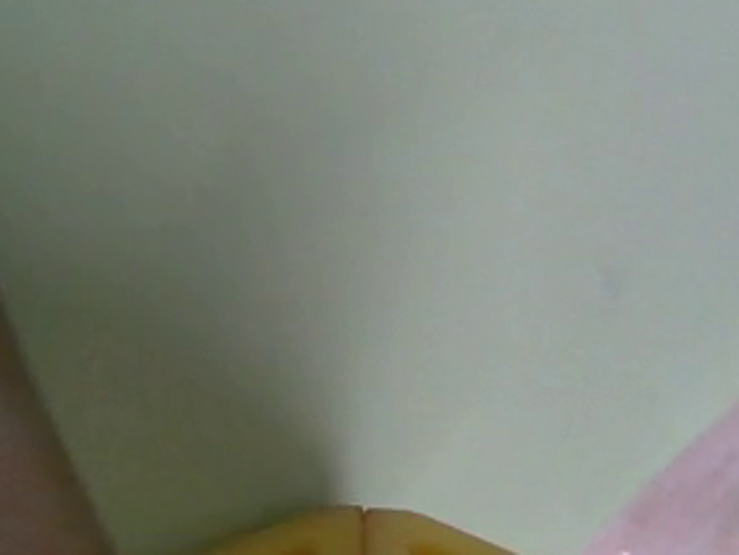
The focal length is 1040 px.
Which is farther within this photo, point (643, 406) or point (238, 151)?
point (643, 406)

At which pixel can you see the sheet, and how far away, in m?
(372, 19), 0.077 m

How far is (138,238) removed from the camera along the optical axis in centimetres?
7.2

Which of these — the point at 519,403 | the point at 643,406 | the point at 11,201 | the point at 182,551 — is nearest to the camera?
the point at 11,201

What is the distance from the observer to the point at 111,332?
7.5 cm

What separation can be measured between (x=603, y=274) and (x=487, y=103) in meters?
0.033

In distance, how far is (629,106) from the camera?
105 mm

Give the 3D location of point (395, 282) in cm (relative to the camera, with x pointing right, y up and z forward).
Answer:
(0.2, 0.0, 9.3)

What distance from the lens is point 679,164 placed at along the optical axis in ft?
0.383

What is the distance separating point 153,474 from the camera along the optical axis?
84mm

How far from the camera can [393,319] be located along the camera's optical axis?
0.311 feet

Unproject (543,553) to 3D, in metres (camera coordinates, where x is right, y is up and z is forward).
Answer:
(0.022, -0.035, 0.136)

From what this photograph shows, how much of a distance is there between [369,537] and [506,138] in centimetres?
3.7

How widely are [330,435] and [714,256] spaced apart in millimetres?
62

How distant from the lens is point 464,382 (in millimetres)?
107

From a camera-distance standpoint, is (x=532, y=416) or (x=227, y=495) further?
(x=532, y=416)

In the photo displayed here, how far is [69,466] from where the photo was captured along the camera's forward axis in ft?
0.255
